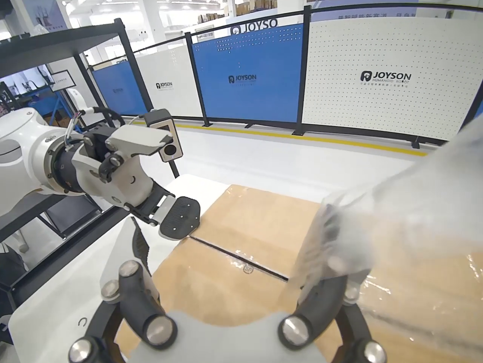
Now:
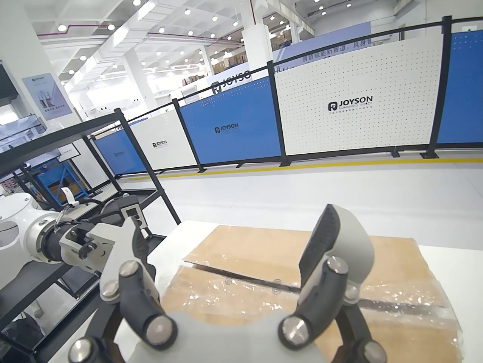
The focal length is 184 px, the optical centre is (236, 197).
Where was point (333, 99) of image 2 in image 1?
[368, 68]
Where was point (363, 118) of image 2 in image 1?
[395, 97]
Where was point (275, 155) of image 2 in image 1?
[290, 121]
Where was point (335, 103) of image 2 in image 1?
[369, 73]
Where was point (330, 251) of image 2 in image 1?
moved
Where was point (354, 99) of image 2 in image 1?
[391, 73]
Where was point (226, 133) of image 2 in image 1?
[241, 84]
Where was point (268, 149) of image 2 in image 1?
[284, 113]
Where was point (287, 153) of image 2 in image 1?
[303, 121]
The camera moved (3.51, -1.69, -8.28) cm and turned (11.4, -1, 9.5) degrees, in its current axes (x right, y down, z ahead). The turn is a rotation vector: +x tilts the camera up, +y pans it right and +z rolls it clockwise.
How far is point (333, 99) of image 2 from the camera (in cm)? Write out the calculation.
In image 1: (368, 68)
Lens distortion: too large to triangulate
Depth ≈ 168.2 cm
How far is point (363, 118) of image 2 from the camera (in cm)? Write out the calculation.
In image 1: (395, 97)
Lens distortion: too large to triangulate
Depth ≈ 168.1 cm
